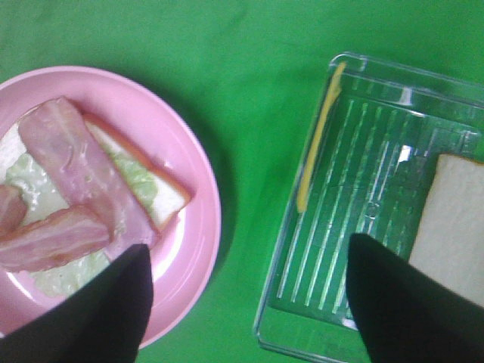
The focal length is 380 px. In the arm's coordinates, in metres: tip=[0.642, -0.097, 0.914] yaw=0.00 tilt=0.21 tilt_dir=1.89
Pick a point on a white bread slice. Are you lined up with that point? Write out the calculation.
White bread slice: pixel (448, 252)
Where the gripper would land: (252, 170)
Gap right in the image ≈ 0.140 m
Gap up in the image ≈ -0.052 m
Image right, in the arm's axes = (cos(yaw), sin(yaw)) = (cos(0.00), sin(0.00)) = (1.000, 0.000)
Image up, in the arm's axes = (-sin(yaw), cos(yaw)) = (0.000, 1.000)
Move = gap right * image right + gap up * image up = 0.140 * (1.000, 0.000) + (-0.052) * (0.000, 1.000) = (0.140, -0.052) m
Target = tip + move = (0.642, -0.097) + (0.140, -0.052) = (0.782, -0.149) m
Length of the move = sqrt(0.140^2 + (-0.052)^2) = 0.149 m
Lined up (within 0.02 m)? 0.149 >= 0.02, so no
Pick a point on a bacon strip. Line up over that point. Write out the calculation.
Bacon strip: pixel (72, 232)
Where the gripper would land: (252, 170)
Gap right in the image ≈ -0.125 m
Gap up in the image ≈ -0.039 m
Image right, in the arm's axes = (cos(yaw), sin(yaw)) = (cos(0.00), sin(0.00)) = (1.000, 0.000)
Image up, in the arm's axes = (-sin(yaw), cos(yaw)) = (0.000, 1.000)
Move = gap right * image right + gap up * image up = -0.125 * (1.000, 0.000) + (-0.039) * (0.000, 1.000) = (-0.125, -0.039) m
Target = tip + move = (0.642, -0.097) + (-0.125, -0.039) = (0.517, -0.136) m
Length of the move = sqrt((-0.125)^2 + (-0.039)^2) = 0.131 m
Lined up already (within 0.02 m)? 0.131 >= 0.02, so no
